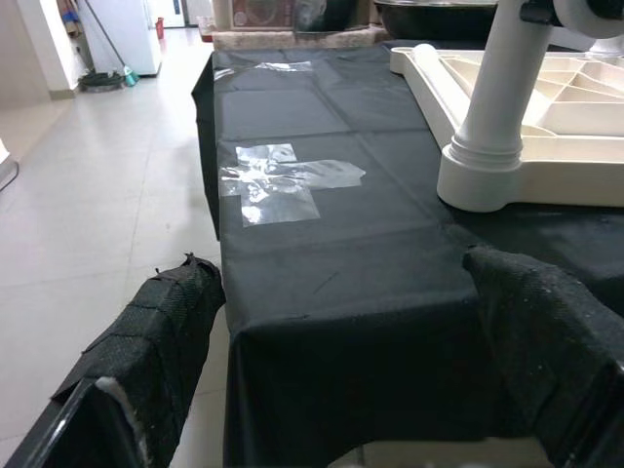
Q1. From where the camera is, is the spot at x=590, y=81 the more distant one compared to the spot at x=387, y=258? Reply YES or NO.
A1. YES.

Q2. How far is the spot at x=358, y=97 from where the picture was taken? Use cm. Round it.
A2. Around 54 cm.

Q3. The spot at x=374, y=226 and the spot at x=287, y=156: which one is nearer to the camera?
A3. The spot at x=374, y=226.

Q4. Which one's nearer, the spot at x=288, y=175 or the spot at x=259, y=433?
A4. The spot at x=259, y=433.

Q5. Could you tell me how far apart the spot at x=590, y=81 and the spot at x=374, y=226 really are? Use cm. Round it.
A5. Around 41 cm.

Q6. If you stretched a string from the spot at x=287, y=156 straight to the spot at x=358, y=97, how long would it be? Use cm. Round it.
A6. Around 22 cm.

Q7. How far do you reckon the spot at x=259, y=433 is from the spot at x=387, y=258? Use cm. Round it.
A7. Around 12 cm.

